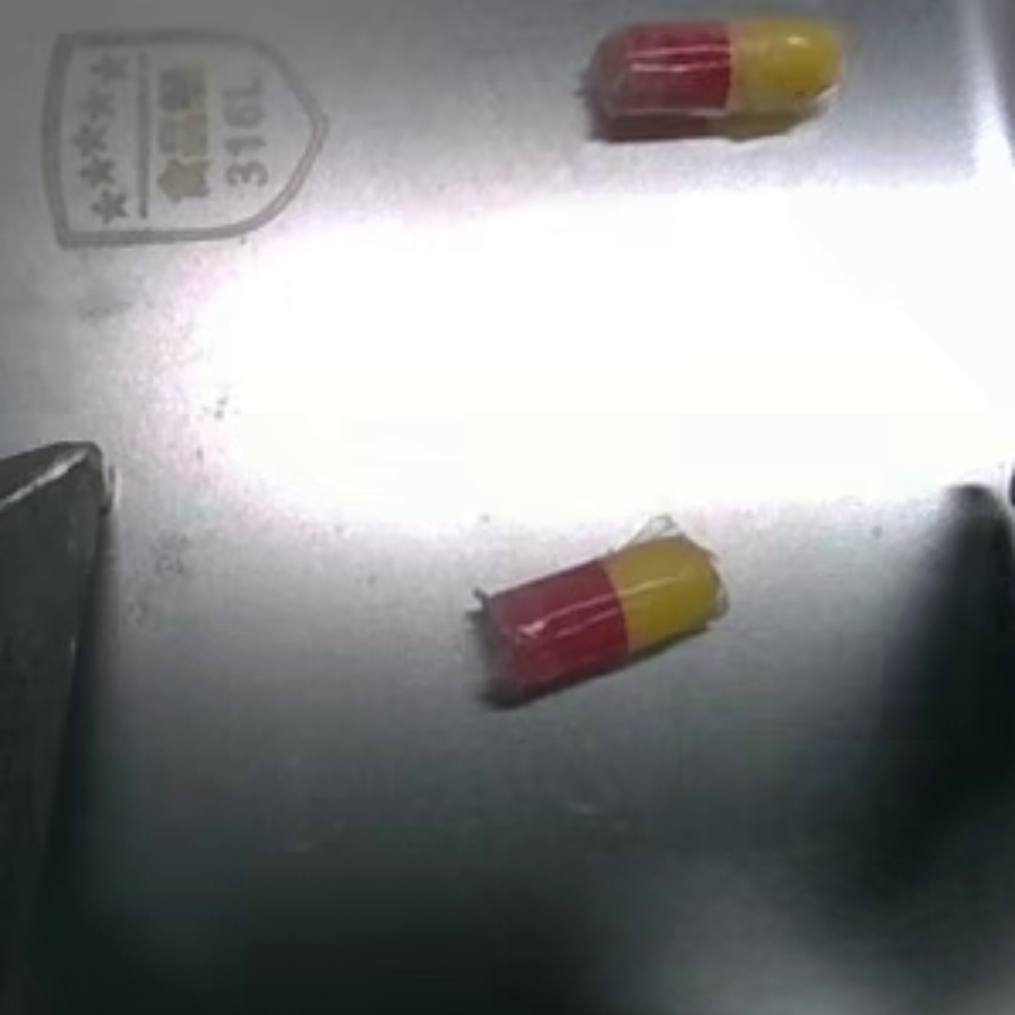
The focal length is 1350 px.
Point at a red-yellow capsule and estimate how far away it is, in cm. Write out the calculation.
Location: (602, 605)
Endpoints: (484, 658), (718, 568)
Size in the image = sqrt((718 - 484)**2 + (658 - 568)**2) = 251 px
Physical size ~ 1.9 cm
Distance = focal length * physical size / size in the image = 1350 * 1.9 / 251 = 10.2 cm
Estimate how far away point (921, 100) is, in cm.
11.4
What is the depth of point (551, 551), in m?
0.10
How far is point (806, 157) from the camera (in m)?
0.11
